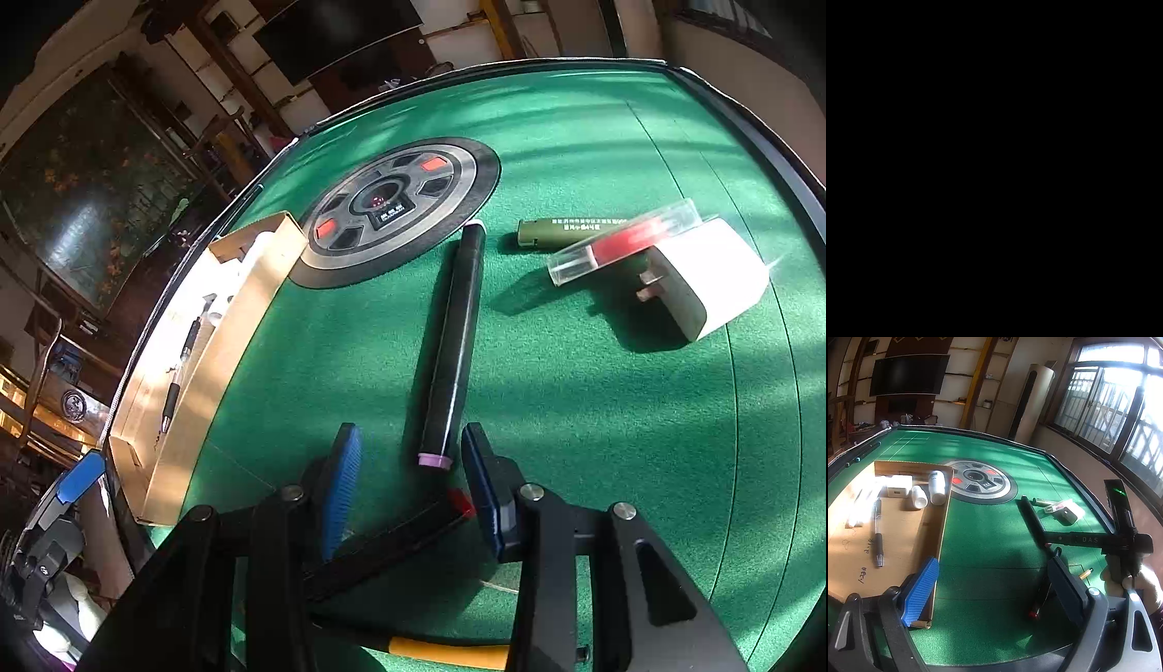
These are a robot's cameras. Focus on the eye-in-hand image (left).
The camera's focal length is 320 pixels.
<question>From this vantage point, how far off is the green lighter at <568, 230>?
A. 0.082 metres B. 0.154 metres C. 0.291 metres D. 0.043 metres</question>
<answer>B</answer>
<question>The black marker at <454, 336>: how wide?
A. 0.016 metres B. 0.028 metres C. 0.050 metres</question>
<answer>A</answer>
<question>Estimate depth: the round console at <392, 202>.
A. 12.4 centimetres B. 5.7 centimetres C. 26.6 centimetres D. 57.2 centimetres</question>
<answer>C</answer>
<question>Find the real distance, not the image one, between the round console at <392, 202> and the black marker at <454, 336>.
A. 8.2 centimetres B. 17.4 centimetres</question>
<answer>B</answer>
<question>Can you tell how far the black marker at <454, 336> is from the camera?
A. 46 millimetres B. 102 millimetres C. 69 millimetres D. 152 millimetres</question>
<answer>D</answer>
